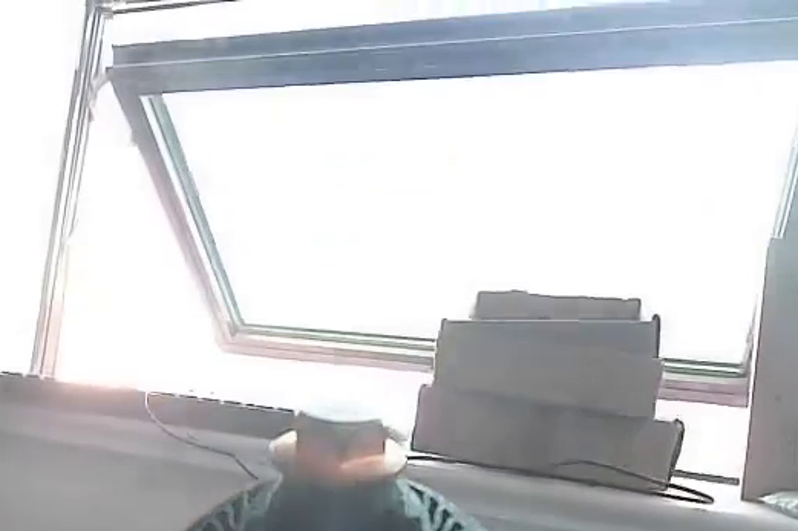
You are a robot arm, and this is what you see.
Question: Give your best guess for how wide the cardboard box at <463, 424> is. I need it in inches. Number only.
Answer: 1.9

Question: distance camera the cardboard box at <463, 424>
I need it in inches. Number only.
Answer: 19.6

Question: Longest visible extent of the cardboard box at <463, 424>? I need it in inches. Number only.
Answer: 7.1

